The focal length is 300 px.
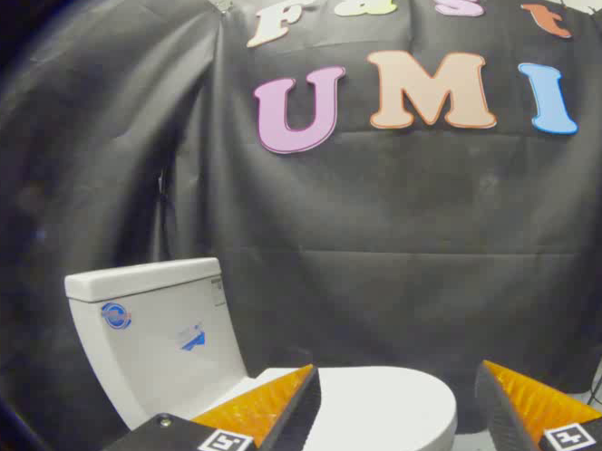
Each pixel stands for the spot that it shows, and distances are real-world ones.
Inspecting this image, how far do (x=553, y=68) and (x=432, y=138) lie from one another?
539 mm

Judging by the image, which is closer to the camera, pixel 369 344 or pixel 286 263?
pixel 369 344

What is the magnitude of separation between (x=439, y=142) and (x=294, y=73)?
0.577 metres

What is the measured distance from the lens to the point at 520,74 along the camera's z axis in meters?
0.616

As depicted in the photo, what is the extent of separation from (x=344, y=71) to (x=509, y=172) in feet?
2.041

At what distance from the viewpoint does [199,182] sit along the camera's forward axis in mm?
972

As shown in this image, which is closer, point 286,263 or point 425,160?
point 425,160

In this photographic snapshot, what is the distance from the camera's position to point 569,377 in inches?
20.05

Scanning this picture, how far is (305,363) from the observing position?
84.7 centimetres

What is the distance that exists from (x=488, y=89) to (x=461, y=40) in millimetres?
249

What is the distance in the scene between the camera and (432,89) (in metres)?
0.723

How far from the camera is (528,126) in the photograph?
61.8cm

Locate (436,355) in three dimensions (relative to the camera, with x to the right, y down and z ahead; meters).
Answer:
(0.349, 0.408, 0.672)

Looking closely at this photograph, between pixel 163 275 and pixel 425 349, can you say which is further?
pixel 425 349

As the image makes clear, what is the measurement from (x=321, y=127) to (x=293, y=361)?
2.754ft

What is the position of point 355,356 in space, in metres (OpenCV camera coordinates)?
(0.138, 0.434, 0.776)

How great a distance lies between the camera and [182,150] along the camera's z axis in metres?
0.964

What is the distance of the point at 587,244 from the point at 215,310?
0.977 m

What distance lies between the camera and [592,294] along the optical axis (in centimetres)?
50.5

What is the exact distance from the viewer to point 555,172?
0.579 m

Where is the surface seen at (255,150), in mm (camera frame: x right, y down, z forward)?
(-166, -283, 968)
